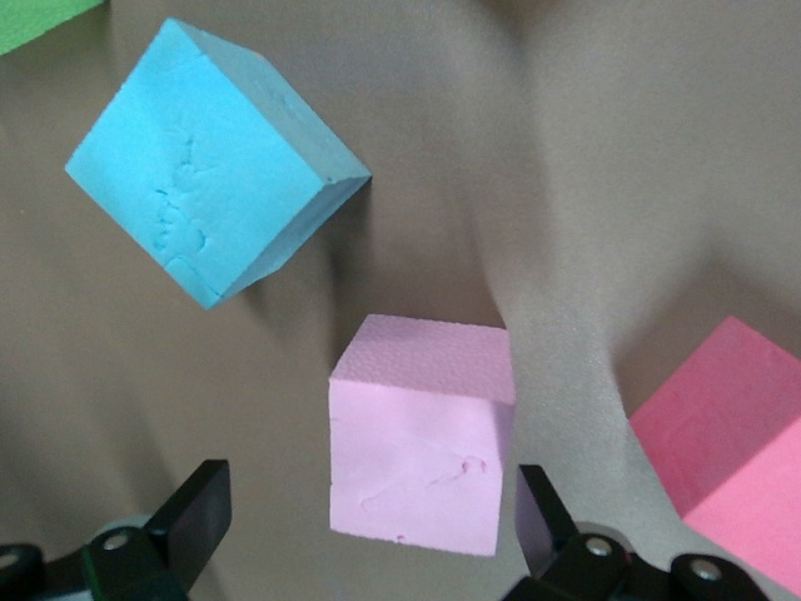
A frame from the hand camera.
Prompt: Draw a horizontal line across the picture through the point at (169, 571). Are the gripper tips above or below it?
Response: In the picture, the gripper tips are above the point at (169, 571).

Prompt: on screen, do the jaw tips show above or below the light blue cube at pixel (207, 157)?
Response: The jaw tips appear below the light blue cube at pixel (207, 157) in the 2D image.

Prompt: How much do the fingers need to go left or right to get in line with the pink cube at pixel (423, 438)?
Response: 1.7 centimeters right, approximately.

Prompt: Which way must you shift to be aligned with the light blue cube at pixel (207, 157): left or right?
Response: Going by the photo, left.

